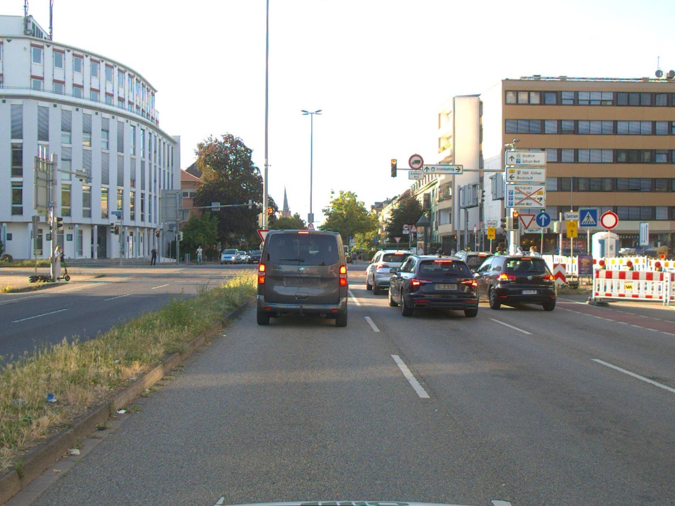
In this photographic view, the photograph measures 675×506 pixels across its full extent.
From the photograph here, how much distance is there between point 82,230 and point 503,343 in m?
67.6

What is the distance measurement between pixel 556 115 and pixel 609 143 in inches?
247

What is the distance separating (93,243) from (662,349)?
68.7 metres

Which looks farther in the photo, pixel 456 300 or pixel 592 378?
pixel 456 300

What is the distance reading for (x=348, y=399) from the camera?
7.19m

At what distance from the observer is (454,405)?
22.8 feet

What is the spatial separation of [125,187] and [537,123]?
4521cm

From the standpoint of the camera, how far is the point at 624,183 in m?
71.5

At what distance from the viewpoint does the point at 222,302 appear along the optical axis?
54.2 feet

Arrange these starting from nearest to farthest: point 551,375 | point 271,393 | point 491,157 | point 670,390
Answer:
1. point 271,393
2. point 670,390
3. point 551,375
4. point 491,157

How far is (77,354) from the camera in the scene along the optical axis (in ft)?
24.1

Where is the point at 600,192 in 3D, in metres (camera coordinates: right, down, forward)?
(27.09, -6.01, 71.10)

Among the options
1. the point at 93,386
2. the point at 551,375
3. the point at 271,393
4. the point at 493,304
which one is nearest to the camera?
the point at 93,386

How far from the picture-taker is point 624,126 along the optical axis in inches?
2813

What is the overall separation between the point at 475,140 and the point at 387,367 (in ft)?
235

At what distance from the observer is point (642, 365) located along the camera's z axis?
966cm

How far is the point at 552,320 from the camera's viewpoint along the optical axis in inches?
632

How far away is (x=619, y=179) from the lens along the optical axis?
71.5m

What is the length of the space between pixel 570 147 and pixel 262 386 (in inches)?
2717

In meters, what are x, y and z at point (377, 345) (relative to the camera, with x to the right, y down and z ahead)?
(0.66, 1.46, 11.29)

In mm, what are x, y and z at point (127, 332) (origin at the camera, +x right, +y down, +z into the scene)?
(-3258, 1169, 10488)

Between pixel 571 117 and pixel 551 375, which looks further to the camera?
pixel 571 117

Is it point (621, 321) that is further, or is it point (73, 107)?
point (73, 107)
